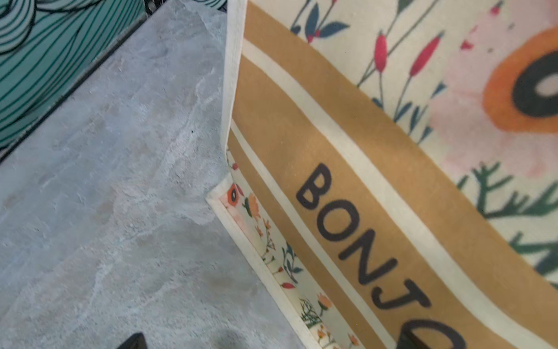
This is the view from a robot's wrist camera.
the surface at (59, 283) or the surface at (520, 289) farther away ... The surface at (59, 283).
the surface at (23, 266) or the surface at (295, 254) farther away ... The surface at (23, 266).
the surface at (72, 234) or the surface at (120, 181) farther away ... The surface at (120, 181).
camera-to-surface at (111, 242) distance ... 222 millimetres.
distance the surface at (111, 242) to the surface at (59, 283) ... 44 millimetres.
Distance (the surface at (120, 181), the surface at (23, 266)) ... 94 millimetres.
the surface at (520, 289) to the surface at (295, 254) dist ... 110 millimetres.
